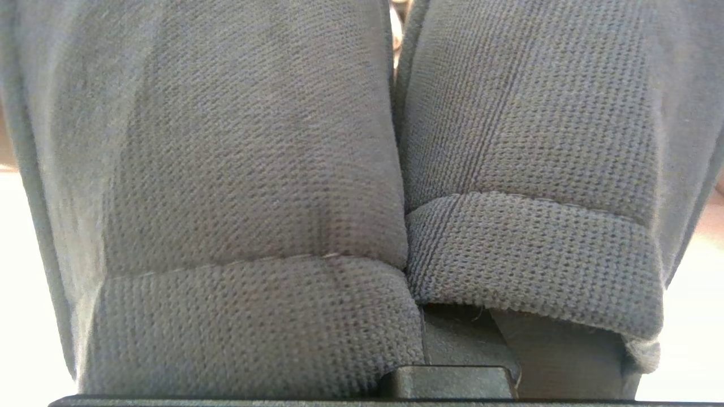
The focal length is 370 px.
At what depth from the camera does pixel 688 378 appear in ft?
2.50

